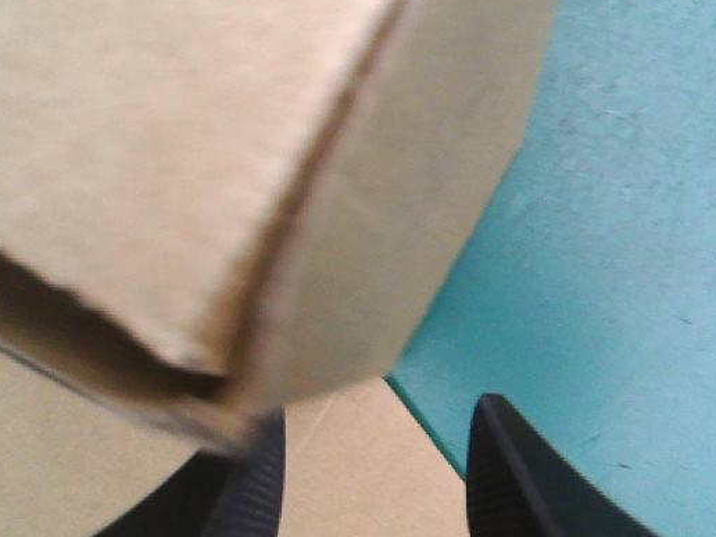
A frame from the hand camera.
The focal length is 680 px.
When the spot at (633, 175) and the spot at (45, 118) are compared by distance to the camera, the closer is the spot at (45, 118).
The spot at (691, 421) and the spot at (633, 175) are 87 millimeters apart.
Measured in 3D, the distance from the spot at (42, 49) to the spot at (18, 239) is 21 millimeters.
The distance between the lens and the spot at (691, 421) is 238 millimeters.
